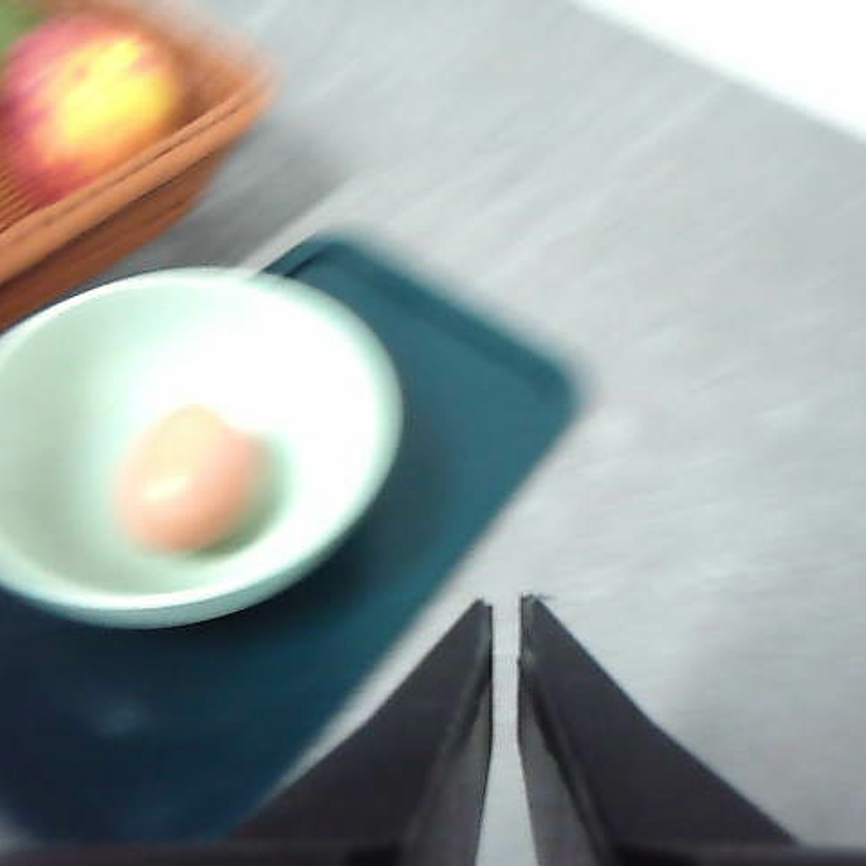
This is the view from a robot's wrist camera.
Is the bowl seen at <33, 428> or the egg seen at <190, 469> the larger object in real life? bowl
Would the egg need to be nudged right or left to be horizontally centred in the image? right
Answer right or left: where is the egg relative to the bowl seen at <33, 428> in the photo? right
